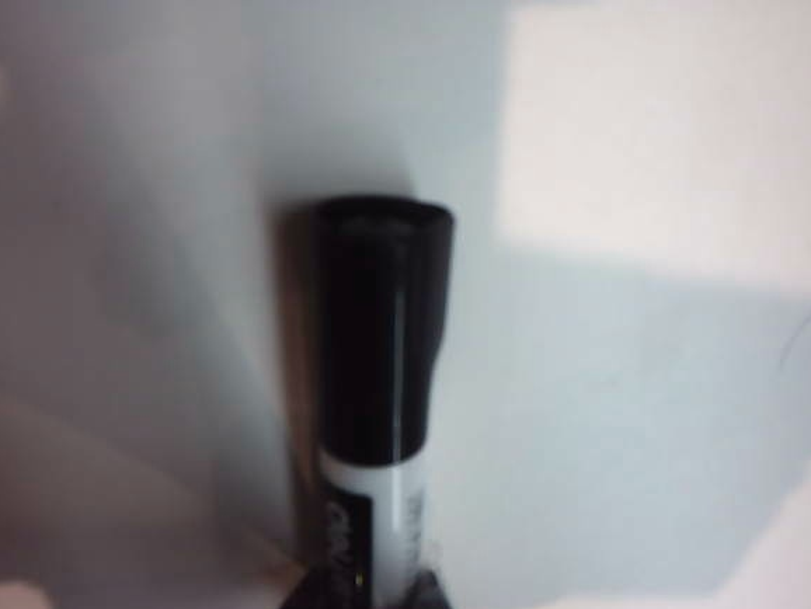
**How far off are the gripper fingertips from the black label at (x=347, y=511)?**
0.018m

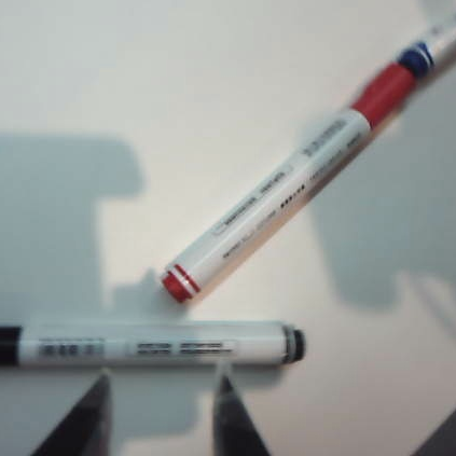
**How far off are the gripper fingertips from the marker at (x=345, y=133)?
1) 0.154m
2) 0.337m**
1

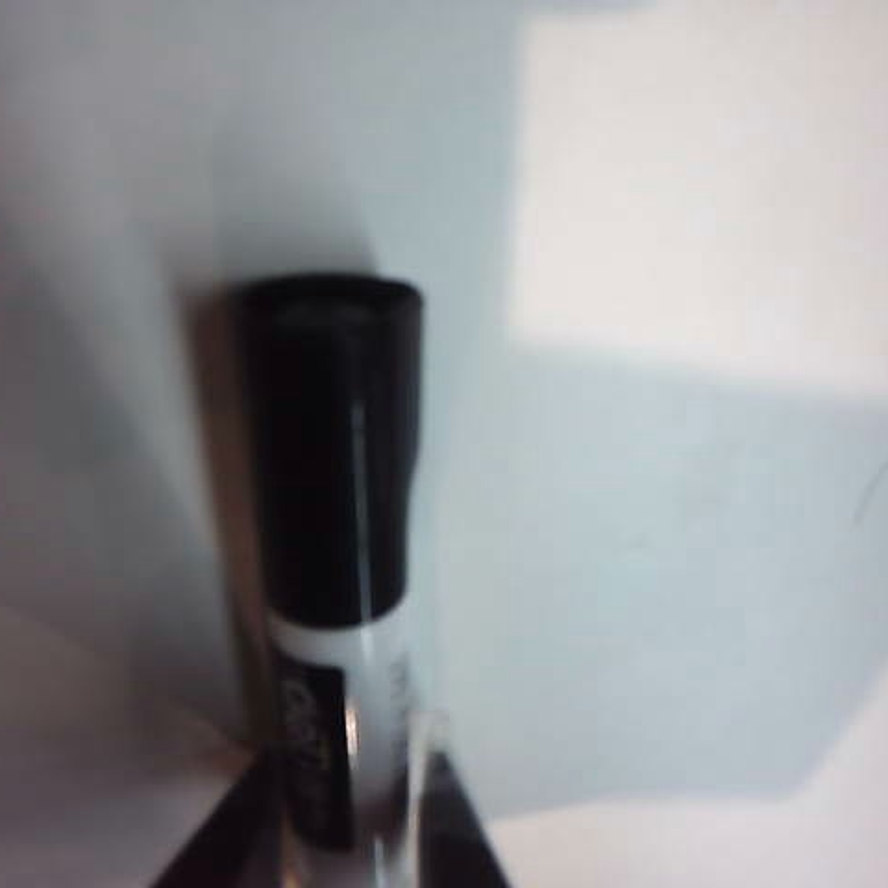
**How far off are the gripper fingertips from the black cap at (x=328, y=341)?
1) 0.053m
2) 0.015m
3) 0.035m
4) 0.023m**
1

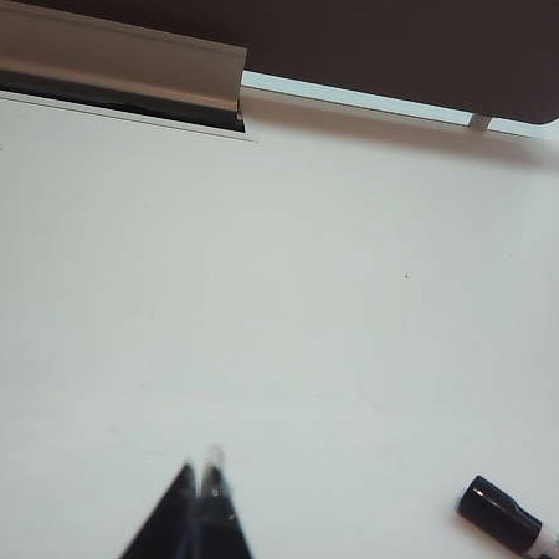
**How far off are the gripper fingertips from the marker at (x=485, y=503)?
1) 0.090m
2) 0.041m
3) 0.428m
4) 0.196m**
4

